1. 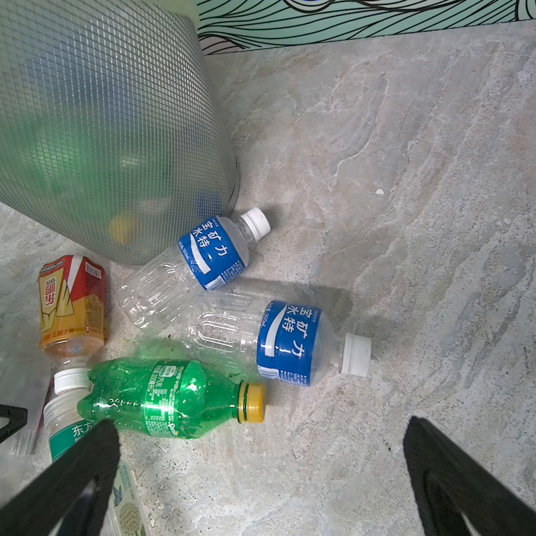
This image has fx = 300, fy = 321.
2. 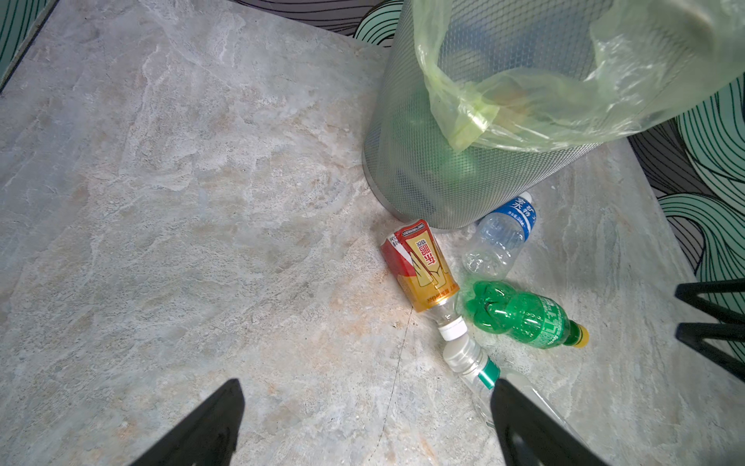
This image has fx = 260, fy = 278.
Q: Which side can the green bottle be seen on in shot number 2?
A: right
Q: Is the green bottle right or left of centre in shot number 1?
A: left
